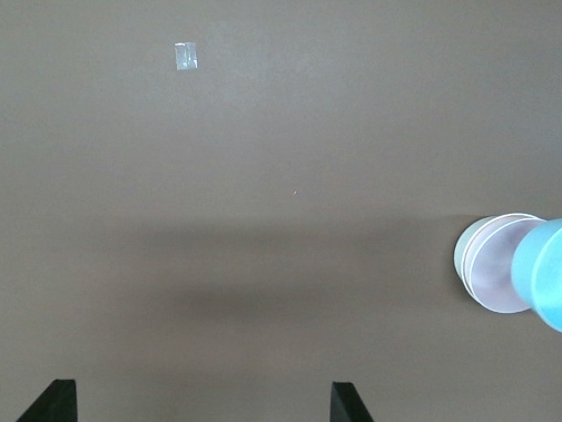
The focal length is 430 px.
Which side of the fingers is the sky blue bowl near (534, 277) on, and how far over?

I'd say 28.1 centimetres right.

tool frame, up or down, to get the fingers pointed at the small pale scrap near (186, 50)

Go up.

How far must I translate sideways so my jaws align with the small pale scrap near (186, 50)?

Maybe 4.5 centimetres left.

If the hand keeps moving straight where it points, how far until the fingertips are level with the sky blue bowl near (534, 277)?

About 22.1 centimetres along the axis.

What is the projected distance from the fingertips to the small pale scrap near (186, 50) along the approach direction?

Estimated 36.5 centimetres.

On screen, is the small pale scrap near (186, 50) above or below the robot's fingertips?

The small pale scrap near (186, 50) appears above the robot's fingertips in the photo.

